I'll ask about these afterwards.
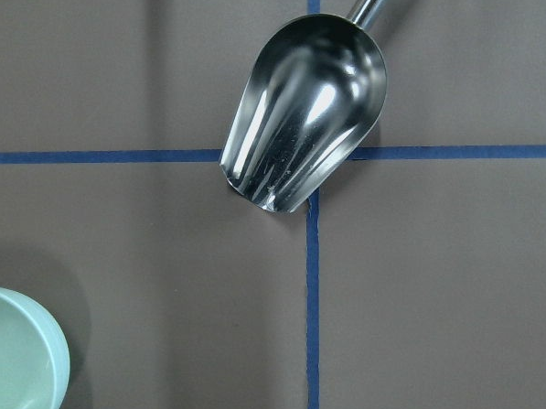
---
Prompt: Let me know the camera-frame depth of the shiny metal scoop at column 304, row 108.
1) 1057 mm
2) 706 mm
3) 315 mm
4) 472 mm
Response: 3

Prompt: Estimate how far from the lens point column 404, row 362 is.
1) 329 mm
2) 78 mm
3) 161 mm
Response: 1

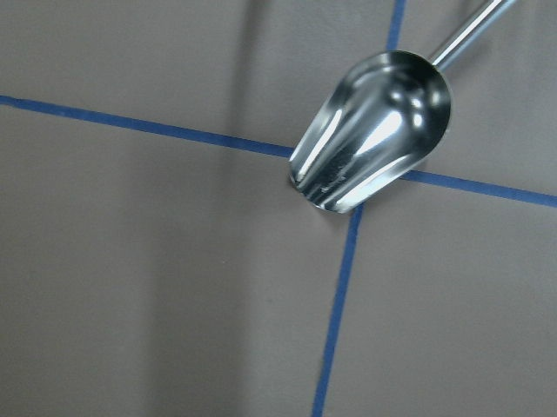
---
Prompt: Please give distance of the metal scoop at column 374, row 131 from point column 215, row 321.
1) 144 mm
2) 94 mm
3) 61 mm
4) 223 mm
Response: 4

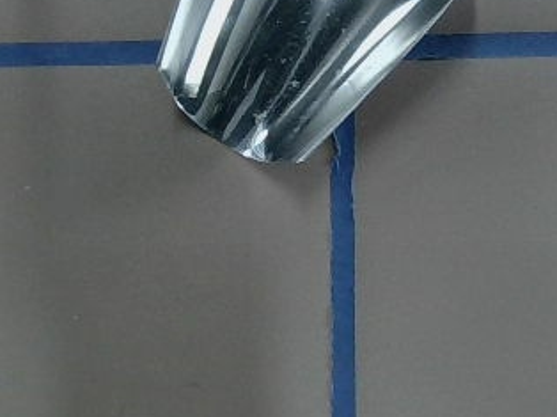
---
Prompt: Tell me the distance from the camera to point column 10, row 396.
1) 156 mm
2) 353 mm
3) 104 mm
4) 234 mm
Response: 2

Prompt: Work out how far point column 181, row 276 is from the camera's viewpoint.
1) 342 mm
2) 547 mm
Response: 1

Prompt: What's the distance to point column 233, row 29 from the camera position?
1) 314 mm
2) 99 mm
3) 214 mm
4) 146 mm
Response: 1

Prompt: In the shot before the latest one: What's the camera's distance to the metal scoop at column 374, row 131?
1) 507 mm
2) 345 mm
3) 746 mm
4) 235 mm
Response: 2

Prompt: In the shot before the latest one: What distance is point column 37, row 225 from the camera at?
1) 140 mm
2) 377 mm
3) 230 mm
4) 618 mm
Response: 2

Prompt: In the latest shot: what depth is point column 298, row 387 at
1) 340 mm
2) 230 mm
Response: 1

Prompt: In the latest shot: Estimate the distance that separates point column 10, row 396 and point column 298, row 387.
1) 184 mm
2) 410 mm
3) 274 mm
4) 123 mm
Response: 4

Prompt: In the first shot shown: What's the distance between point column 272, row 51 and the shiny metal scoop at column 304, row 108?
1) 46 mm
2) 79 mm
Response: 1

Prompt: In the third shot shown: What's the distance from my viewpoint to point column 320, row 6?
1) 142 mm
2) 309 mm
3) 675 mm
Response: 2

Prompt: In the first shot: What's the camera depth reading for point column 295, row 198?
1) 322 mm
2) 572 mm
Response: 1

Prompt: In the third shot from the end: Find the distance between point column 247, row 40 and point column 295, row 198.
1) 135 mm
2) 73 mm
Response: 1

